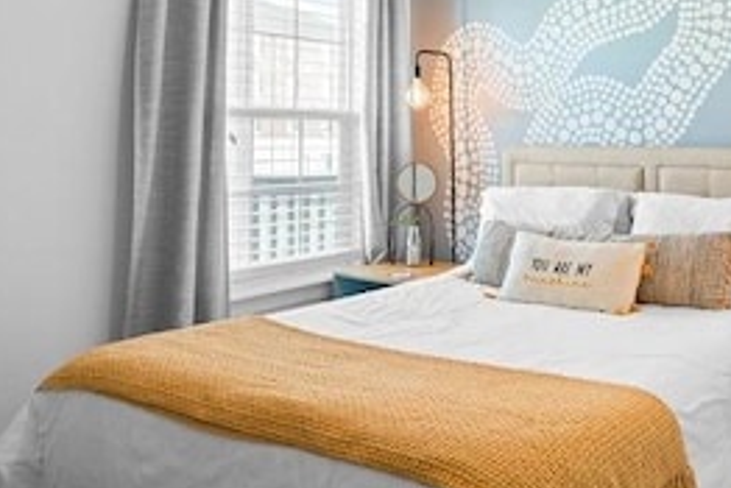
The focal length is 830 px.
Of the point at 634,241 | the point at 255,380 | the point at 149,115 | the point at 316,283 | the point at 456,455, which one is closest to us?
the point at 456,455

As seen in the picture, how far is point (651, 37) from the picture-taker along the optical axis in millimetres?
3611

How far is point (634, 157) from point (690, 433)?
6.17 feet

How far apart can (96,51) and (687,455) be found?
270 centimetres

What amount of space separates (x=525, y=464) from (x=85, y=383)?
1301 millimetres

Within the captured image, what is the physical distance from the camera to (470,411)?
1.90 m

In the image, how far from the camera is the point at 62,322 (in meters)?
3.59

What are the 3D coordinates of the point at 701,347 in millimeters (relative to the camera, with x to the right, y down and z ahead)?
(969, 307, 2319)

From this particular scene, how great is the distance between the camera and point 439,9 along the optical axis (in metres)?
4.55

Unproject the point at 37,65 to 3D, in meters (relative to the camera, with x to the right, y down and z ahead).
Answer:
(-1.17, -0.68, 3.38)

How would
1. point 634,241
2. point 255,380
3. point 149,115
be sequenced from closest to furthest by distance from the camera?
1. point 255,380
2. point 634,241
3. point 149,115

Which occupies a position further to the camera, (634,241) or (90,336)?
(90,336)

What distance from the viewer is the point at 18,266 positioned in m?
3.43

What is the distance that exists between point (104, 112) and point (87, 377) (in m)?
1.44

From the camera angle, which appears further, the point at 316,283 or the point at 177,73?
the point at 316,283

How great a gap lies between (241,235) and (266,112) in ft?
1.95

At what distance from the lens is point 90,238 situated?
363cm

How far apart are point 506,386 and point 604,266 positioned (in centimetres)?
101

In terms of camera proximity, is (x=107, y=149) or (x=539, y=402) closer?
(x=539, y=402)

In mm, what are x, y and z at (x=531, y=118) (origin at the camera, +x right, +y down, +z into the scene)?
(848, -638, 4164)

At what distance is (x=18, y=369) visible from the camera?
11.4 ft

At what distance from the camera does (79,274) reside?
11.9ft

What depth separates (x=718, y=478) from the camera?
210 cm
